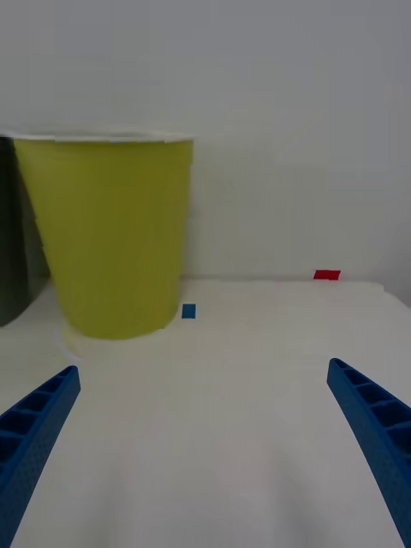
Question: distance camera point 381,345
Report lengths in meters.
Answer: 0.417 m.

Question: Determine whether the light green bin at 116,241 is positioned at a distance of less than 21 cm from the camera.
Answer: No.

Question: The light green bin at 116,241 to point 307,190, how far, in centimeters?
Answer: 32.0 cm.

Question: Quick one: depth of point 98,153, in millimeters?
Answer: 298 mm.

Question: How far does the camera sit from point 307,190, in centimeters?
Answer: 51.9 cm.

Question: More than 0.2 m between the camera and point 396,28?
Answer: Yes.

